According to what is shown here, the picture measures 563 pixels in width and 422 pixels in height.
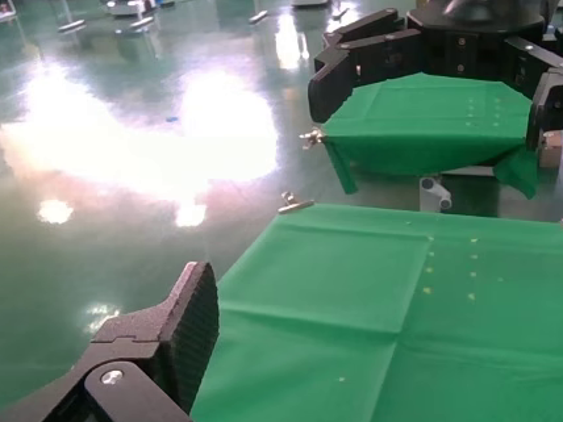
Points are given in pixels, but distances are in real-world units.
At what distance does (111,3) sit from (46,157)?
3423mm

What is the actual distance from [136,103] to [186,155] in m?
0.896

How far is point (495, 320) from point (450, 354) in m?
0.099

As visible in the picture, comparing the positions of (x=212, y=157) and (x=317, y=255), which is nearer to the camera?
(x=317, y=255)

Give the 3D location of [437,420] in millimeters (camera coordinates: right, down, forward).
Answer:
(187, 252, 656)

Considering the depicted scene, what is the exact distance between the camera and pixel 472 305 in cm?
82.1

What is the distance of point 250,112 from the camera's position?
11.345 ft

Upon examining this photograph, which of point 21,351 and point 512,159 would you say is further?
point 21,351

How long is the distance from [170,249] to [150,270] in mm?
135

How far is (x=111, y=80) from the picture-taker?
13.495 ft

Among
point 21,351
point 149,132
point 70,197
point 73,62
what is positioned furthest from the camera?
point 73,62

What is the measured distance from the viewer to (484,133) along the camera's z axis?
1344 mm

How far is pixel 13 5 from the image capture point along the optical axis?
6483 mm

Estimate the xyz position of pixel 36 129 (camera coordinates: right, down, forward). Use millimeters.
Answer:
(-1334, -442, 3405)

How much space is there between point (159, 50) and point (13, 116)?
1445 mm

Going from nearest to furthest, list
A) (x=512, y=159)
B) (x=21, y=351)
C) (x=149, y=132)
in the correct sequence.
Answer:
(x=512, y=159)
(x=21, y=351)
(x=149, y=132)

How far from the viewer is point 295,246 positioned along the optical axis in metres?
0.998

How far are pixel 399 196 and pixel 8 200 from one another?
1749 millimetres

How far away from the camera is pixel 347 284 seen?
2.936 feet

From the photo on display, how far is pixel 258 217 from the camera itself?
7.848ft

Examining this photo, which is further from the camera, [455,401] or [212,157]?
[212,157]

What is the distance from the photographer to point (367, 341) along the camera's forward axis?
0.784 m

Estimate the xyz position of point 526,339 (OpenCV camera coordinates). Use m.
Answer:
(0.341, 0.179, 0.749)
